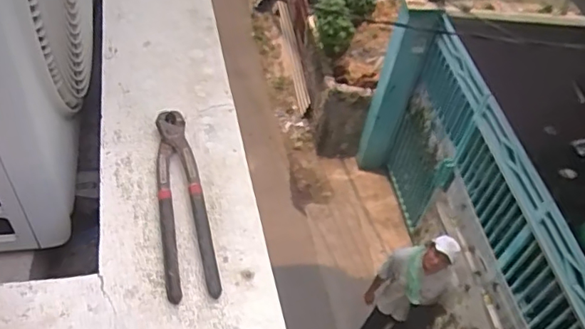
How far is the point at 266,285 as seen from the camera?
0.490 meters

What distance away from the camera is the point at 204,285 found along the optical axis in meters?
0.477

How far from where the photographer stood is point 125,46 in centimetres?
69.2

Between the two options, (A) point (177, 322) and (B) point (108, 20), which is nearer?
(A) point (177, 322)

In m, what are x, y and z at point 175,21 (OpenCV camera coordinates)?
(-0.164, -0.198, 0.744)

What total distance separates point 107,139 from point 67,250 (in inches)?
8.24

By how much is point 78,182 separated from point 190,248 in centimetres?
24.4

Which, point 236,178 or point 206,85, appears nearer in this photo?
point 236,178

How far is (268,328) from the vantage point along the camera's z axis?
0.459 metres

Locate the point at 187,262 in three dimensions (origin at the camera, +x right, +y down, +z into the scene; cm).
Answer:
(-9.8, 9.0, 49.1)

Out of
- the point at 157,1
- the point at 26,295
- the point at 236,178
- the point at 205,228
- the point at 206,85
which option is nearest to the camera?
the point at 26,295

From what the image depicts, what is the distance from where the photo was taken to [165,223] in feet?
1.640

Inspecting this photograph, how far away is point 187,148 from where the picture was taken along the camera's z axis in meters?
0.556

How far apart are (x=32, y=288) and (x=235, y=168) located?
0.773 feet

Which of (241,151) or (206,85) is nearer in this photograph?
(241,151)

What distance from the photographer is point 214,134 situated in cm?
60.8

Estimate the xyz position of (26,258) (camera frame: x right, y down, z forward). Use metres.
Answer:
(-0.300, 0.106, 0.581)

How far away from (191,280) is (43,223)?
18.9 centimetres

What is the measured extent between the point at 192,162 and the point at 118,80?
177 mm

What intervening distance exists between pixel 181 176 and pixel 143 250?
9.0cm

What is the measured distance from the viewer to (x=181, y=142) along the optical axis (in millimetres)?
562

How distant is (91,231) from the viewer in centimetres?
70.1

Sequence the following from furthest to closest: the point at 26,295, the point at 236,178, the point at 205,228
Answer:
the point at 236,178, the point at 205,228, the point at 26,295
